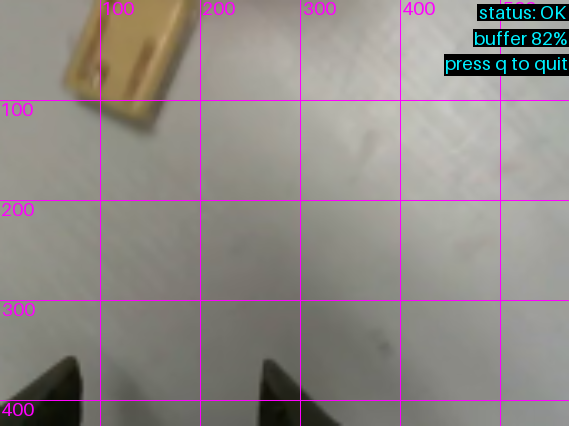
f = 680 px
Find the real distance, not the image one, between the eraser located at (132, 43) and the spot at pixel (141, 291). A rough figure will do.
0.06 m
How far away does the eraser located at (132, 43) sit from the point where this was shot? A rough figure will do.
0.16 m
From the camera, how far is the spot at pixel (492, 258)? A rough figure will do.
0.17 m
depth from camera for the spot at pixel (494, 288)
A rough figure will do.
0.17 m
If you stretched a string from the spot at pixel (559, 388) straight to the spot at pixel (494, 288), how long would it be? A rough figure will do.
0.03 m
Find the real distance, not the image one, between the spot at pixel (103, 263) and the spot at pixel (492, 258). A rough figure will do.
0.10 m
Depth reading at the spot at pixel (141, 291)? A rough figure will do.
0.17 m
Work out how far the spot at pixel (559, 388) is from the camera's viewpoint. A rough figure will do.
0.17 m
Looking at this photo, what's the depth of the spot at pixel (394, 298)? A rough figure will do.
0.17 m
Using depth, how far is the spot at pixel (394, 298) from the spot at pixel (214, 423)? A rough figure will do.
0.06 m
